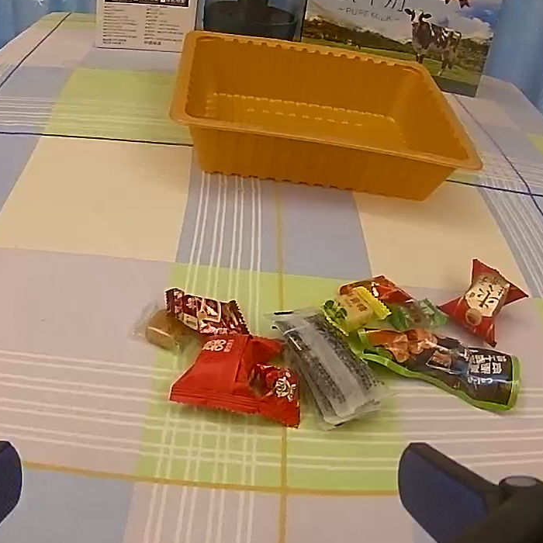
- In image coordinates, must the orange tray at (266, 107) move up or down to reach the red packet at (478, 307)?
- down
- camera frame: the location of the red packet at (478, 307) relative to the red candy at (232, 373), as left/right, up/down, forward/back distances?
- 17.7 cm to the right, then 3.6 cm up, then 6.4 cm forward
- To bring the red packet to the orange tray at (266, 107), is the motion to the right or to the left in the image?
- left
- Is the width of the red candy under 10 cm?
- yes
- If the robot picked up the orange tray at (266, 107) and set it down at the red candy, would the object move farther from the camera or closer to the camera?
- closer
